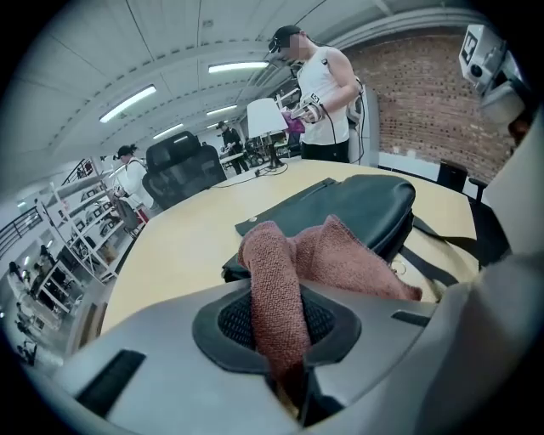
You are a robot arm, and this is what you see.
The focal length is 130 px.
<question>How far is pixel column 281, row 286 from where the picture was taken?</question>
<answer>About 7.7 centimetres from the camera.</answer>
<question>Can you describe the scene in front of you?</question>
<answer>I'm at a pale yellow table in a large indoor workspace, with a reddish-brown cloth held in my gripper and a dark bag lying just beyond it. A person in a white sleeveless top and a cap stands on the far side near a lamp with a white shade. There are an office chair, white shelving, other people and a brick wall in the background.</answer>
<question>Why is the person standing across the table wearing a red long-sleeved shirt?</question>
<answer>The person standing across the table is actually wearing a white sleeveless top.</answer>
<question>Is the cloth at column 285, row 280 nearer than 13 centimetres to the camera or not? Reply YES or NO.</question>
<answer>YES</answer>
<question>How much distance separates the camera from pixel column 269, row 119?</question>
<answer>It's about 55.2 centimetres away.</answer>
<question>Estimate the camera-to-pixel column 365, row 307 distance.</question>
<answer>It's roughly 5.0 centimetres from the lens.</answer>
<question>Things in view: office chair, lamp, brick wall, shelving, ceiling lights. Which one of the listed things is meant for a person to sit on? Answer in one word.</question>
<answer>Chair</answer>
